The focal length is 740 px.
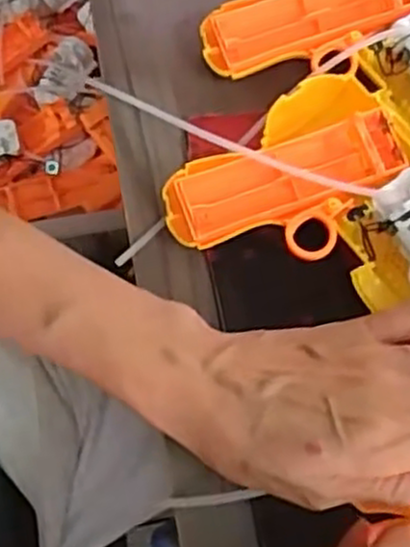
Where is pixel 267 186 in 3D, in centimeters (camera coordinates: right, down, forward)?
(3.1, -4.4, 37.1)

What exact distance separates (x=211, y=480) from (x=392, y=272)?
0.428ft

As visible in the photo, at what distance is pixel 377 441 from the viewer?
28.6cm

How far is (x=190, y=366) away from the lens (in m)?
0.312

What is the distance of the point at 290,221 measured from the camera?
0.363 m

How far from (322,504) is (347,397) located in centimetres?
4.5

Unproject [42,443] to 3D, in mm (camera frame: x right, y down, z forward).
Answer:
(-95, 98, 441)

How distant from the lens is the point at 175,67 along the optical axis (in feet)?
1.360

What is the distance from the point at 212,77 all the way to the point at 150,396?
191 millimetres

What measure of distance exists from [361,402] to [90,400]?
210 mm

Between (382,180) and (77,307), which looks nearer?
(77,307)

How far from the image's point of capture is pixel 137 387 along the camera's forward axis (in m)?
0.310

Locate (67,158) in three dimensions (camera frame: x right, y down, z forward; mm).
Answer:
(-122, -103, 652)

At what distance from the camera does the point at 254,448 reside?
0.302 meters

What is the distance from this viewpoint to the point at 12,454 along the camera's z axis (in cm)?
43.7

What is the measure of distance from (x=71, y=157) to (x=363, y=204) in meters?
0.360

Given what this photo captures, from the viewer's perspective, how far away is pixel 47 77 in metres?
0.657

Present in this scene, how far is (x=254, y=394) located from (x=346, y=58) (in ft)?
0.620

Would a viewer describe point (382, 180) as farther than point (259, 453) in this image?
Yes

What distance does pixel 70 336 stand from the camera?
1.020 ft
